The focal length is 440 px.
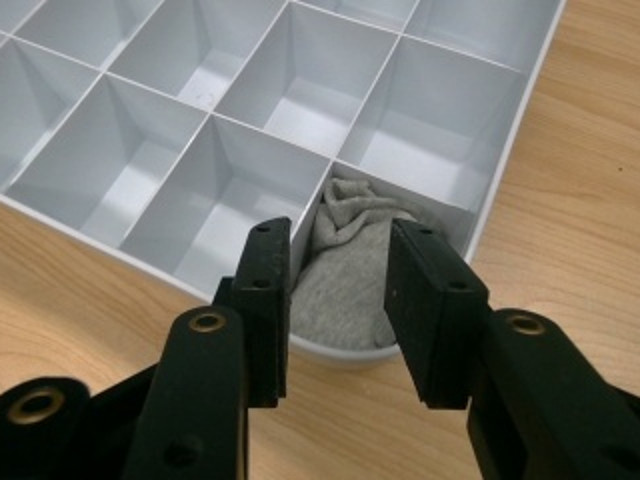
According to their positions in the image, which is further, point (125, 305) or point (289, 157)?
point (125, 305)

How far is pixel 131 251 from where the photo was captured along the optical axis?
179 millimetres

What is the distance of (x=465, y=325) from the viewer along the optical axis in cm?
7.4

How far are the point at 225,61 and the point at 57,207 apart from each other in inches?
5.44

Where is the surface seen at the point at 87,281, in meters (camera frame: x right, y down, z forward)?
(-0.124, 0.022, 0.226)

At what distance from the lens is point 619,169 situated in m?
0.247

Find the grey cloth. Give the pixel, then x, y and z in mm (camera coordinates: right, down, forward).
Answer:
(351, 275), at (12, 14, 179)

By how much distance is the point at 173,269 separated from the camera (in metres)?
0.220

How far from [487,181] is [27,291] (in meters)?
0.232

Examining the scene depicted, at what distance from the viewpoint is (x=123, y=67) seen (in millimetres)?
217

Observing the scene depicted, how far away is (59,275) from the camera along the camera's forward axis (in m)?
0.227

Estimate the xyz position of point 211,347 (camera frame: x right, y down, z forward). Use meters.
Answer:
(-0.016, 0.016, 0.063)

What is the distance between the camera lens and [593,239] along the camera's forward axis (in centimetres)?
23.1

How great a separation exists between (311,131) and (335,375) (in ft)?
0.455

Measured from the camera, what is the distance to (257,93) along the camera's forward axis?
0.759 ft

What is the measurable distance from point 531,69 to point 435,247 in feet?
0.427

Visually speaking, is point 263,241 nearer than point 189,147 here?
Yes
